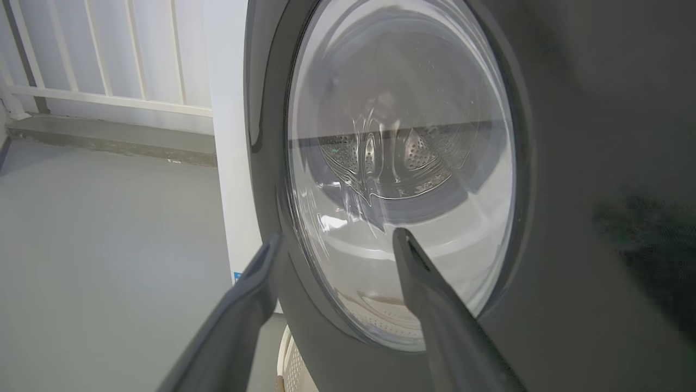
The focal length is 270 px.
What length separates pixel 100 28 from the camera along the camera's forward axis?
101.0 centimetres

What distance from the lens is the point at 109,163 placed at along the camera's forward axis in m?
1.121

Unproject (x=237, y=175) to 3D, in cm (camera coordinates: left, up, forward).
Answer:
(17.9, 2.7, 43.8)

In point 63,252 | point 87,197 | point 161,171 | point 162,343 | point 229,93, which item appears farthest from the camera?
point 161,171

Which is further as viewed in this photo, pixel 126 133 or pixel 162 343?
pixel 126 133

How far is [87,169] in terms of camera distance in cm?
106.2

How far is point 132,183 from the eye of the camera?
3.310ft

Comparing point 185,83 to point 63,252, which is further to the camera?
point 185,83

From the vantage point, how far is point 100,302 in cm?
57.3

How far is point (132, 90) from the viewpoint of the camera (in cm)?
114.9

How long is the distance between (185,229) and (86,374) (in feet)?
1.428

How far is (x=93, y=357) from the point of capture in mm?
473

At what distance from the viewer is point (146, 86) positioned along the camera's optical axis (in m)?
1.143

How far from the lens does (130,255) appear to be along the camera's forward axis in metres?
0.703

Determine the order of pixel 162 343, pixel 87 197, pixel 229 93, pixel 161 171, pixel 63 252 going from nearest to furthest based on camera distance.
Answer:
pixel 229 93 → pixel 162 343 → pixel 63 252 → pixel 87 197 → pixel 161 171

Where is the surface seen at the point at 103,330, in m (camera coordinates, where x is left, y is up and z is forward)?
(0.493, -0.279, 0.519)

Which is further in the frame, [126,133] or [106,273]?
[126,133]

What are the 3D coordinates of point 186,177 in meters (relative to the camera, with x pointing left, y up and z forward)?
(0.670, 0.060, 1.109)

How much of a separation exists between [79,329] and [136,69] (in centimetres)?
105.3

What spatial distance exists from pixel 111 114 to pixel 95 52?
1.030 ft

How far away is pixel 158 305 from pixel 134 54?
1060 millimetres

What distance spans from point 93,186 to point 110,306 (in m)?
0.634

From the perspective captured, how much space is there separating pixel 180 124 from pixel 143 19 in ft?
1.493
